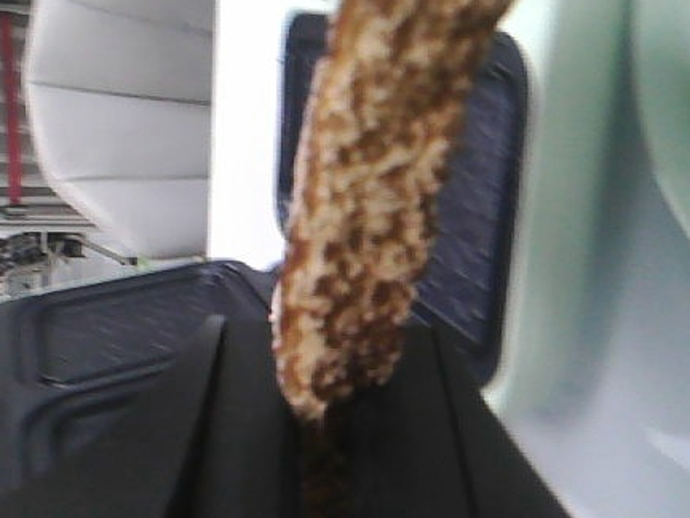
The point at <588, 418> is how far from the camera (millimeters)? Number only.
340
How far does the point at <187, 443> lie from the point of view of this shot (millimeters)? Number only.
82
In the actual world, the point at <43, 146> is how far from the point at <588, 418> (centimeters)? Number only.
109.1
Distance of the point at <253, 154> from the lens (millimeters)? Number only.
728
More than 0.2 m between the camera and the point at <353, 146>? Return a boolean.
false
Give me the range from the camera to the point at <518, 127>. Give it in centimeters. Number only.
27.5
